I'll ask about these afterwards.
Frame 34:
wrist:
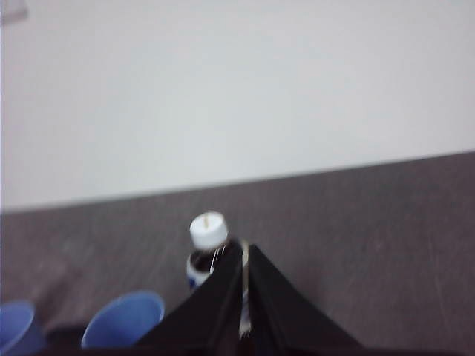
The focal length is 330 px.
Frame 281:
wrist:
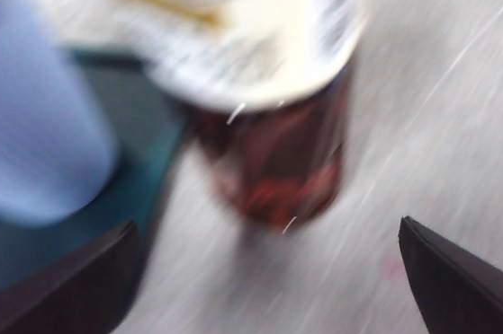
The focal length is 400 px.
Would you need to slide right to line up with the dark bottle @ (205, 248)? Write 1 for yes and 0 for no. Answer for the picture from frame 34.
0
